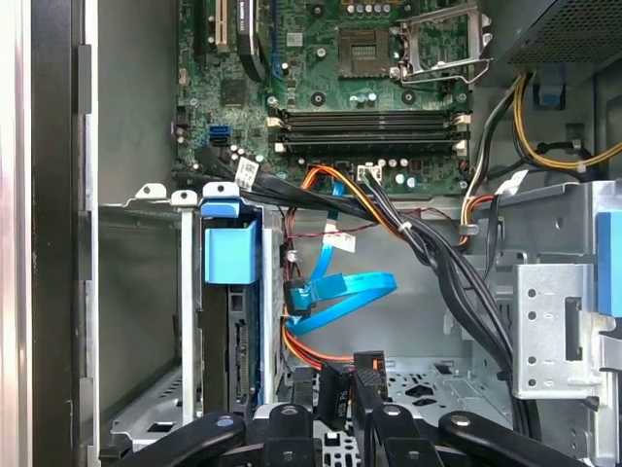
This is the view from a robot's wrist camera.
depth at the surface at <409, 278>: 33.5 cm.
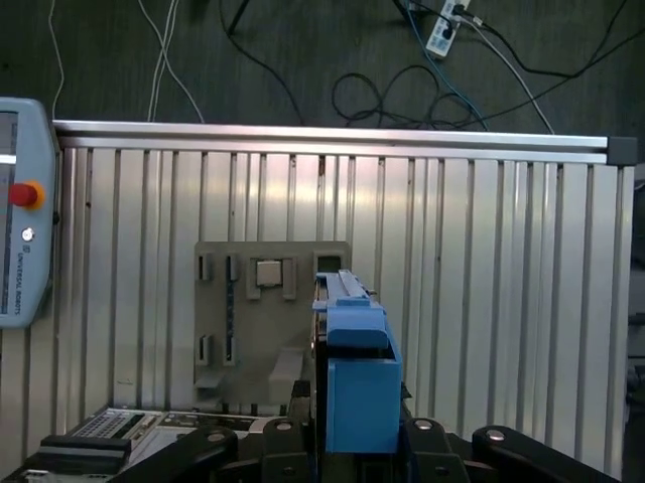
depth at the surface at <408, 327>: 53.8 cm.
